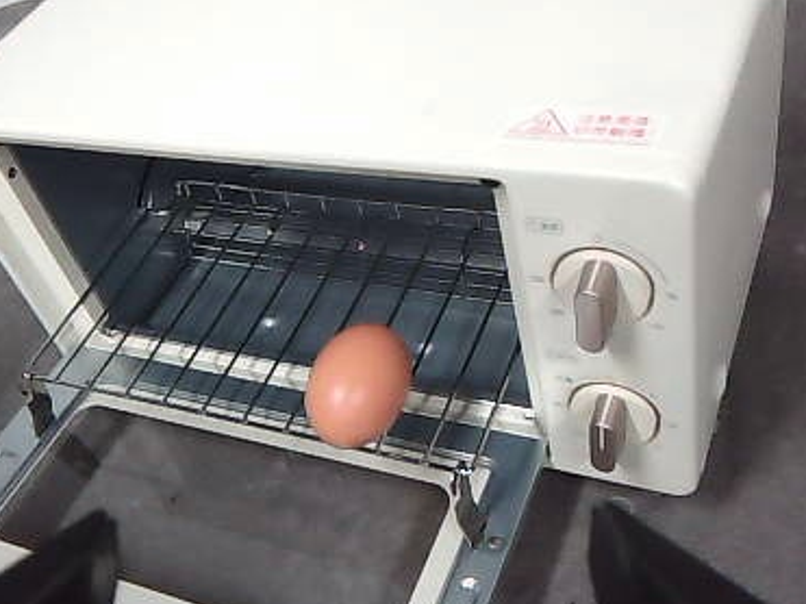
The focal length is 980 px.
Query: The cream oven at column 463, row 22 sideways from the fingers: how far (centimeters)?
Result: right 4.6
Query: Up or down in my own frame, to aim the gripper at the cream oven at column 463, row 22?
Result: up
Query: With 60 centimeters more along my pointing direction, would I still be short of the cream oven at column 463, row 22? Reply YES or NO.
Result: NO
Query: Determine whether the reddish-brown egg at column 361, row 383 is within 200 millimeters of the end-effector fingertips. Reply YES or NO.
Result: NO
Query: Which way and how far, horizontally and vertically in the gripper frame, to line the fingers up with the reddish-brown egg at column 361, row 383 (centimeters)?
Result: right 0.4 and down 11.3
